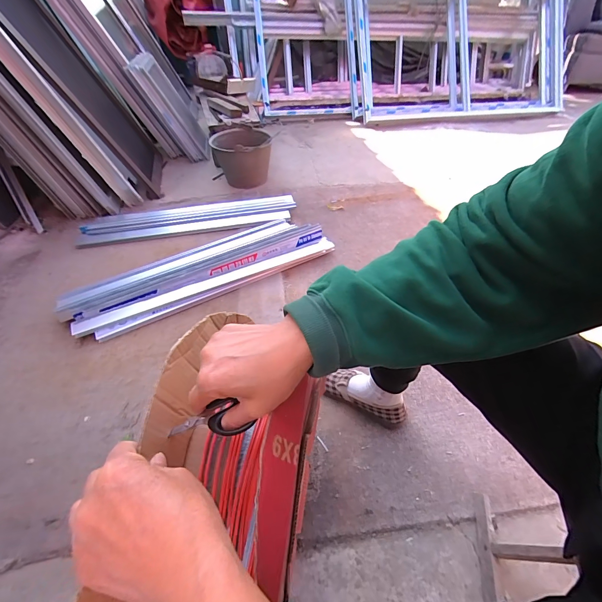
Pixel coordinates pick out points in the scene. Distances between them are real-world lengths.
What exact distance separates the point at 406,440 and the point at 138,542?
0.660 metres

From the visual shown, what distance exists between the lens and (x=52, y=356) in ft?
3.023

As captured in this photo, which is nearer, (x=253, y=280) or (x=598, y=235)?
(x=598, y=235)

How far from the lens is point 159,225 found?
1.380m

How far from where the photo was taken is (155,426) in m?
0.309

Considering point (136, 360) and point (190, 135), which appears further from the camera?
point (190, 135)

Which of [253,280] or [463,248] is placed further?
[253,280]

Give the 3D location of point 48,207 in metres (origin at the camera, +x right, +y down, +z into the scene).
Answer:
(-1.157, -0.427, 1.488)

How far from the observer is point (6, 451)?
2.427ft

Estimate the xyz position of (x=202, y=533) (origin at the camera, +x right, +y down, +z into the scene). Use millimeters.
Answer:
(-62, 146, 204)

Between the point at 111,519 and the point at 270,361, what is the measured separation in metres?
0.151

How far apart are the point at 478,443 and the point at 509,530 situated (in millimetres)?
163

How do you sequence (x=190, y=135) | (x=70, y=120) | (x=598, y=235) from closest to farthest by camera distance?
(x=598, y=235)
(x=70, y=120)
(x=190, y=135)

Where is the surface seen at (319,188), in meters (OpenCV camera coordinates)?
(0.096, -0.582, 1.681)

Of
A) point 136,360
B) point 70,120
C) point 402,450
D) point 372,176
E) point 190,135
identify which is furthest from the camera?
point 190,135

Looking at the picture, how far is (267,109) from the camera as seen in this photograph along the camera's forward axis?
8.028ft

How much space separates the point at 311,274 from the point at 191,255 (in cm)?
43.3

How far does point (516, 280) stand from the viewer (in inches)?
11.87

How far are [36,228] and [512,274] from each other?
1.748m

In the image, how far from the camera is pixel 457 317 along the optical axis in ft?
1.024

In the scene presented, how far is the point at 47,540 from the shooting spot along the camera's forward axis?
2.023ft

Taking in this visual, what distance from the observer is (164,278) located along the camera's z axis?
41.48 inches

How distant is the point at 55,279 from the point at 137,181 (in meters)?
0.639
